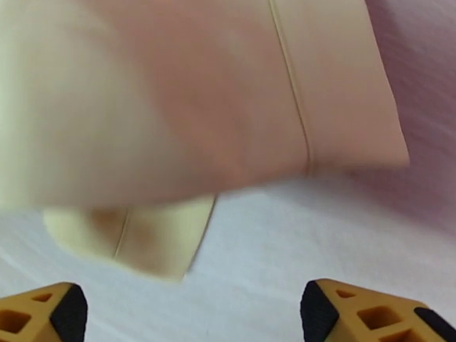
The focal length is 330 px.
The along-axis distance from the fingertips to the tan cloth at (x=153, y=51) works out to 2.6 centimeters.
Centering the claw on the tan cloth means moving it 1.1 centimeters to the left and 6.7 centimeters up.
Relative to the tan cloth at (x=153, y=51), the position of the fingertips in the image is lower.
